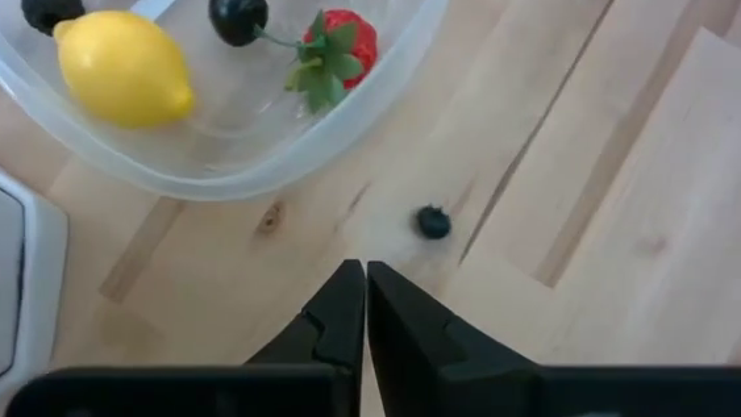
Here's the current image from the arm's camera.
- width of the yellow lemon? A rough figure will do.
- 5 cm
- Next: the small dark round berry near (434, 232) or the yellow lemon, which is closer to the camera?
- Going with the yellow lemon.
